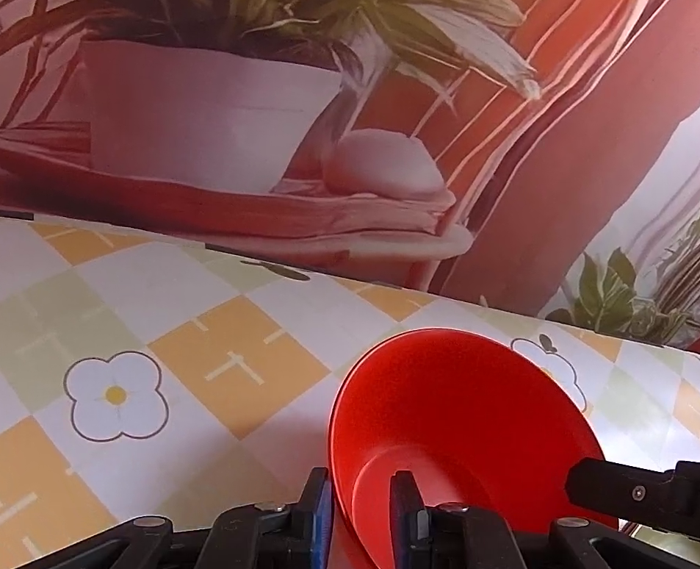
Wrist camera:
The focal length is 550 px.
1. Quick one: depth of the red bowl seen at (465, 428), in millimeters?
218 millimetres
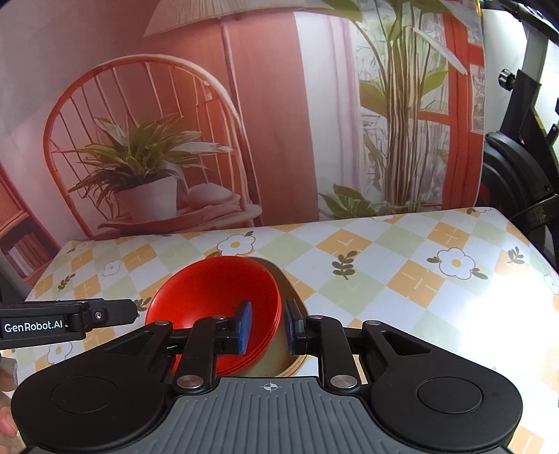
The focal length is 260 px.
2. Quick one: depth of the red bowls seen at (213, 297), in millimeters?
198 millimetres
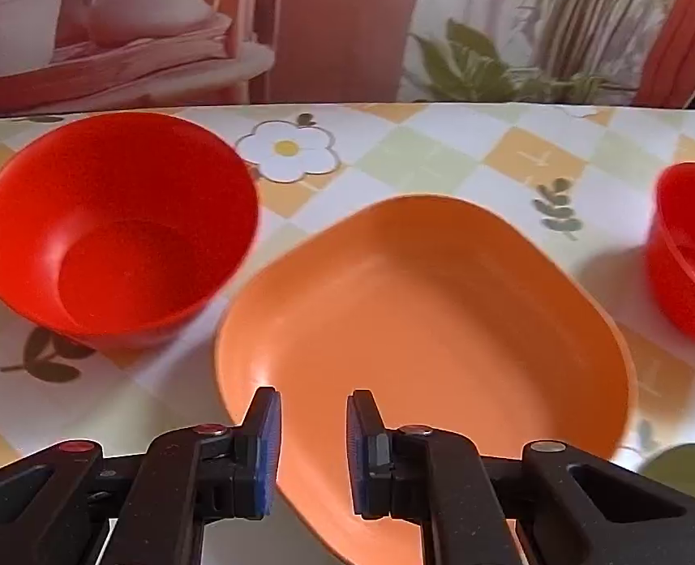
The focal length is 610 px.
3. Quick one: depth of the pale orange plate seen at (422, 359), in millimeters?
260 millimetres
